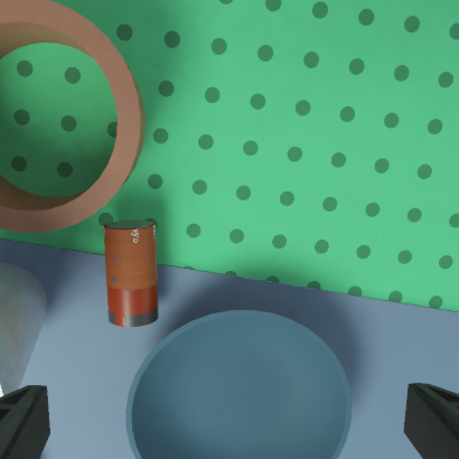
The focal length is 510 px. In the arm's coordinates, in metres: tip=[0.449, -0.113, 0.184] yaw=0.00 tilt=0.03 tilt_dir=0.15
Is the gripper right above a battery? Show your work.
Battery: pixel (131, 272)
Going straight down, the gripper lands at: (195, 260)
Error right in the image ≈ -0.033 m
Error up in the image ≈ 0.001 m
Image right, in the arm's axes = (cos(yaw), sin(yaw)) = (cos(0.00), sin(0.00)) = (1.000, 0.000)
Image up, in the arm's axes = (-sin(yaw), cos(yaw)) = (0.000, 1.000)
Move = error right · image right + error up · image up = -0.033 · (1.000, 0.000) + 0.001 · (0.000, 1.000) = (-0.033, 0.001) m
New position = tip + move = (0.449, -0.113) + (-0.033, 0.001) = (0.416, -0.112) m
Length of the move = √((-0.033)² + 0.001²) = 0.033 m
Lined up (within 0.02 m)? 0.033 ≥ 0.02, so no
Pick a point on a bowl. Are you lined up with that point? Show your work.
Bowl: pixel (239, 412)
Going straight down, the gripper lands at: (195, 260)
Error right in the image ≈ 0.024 m
Error up in the image ≈ -0.089 m
Image right, in the arm's axes = (cos(yaw), sin(yaw)) = (cos(0.00), sin(0.00)) = (1.000, 0.000)
Image up, in the arm's axes = (-sin(yaw), cos(yaw)) = (0.000, 1.000)
Move = error right · image right + error up · image up = 0.024 · (1.000, 0.000) + (-0.089) · (0.000, 1.000) = (0.024, -0.089) m
New position = tip + move = (0.449, -0.113) + (0.024, -0.089) = (0.473, -0.202) m
Length of the move = √(0.024² + (-0.089)²) = 0.092 m
Lined up (within 0.02 m)? 0.092 ≥ 0.02, so no
